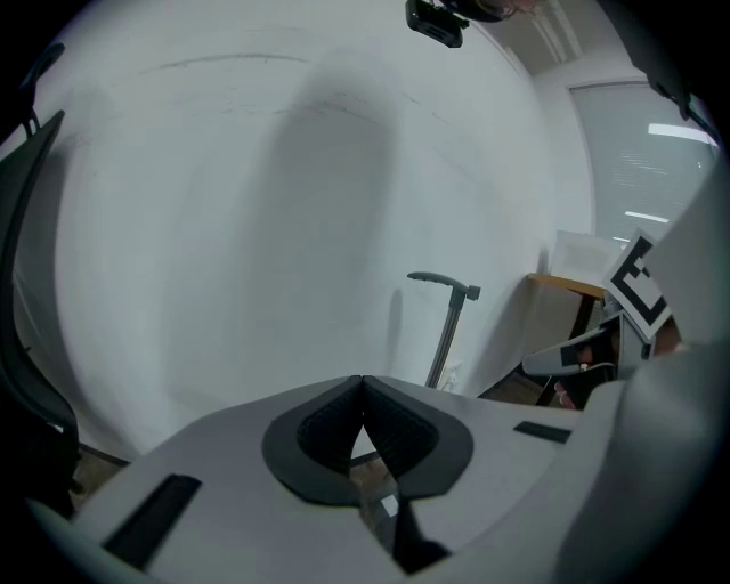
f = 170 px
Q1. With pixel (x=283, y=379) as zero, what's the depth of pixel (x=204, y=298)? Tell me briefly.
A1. Estimated -7.3 cm.

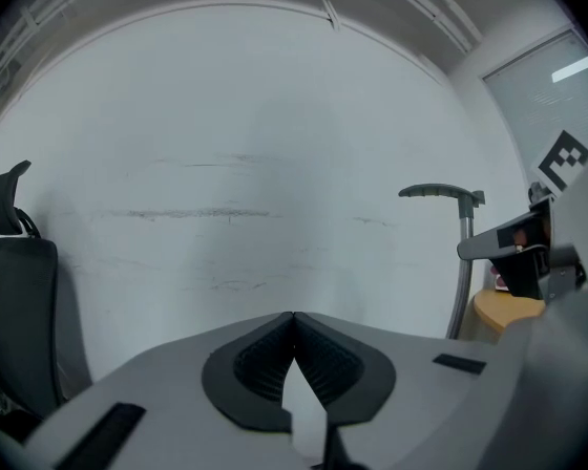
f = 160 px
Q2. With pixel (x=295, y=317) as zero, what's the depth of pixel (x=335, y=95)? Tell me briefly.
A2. Estimated 23.1 cm.

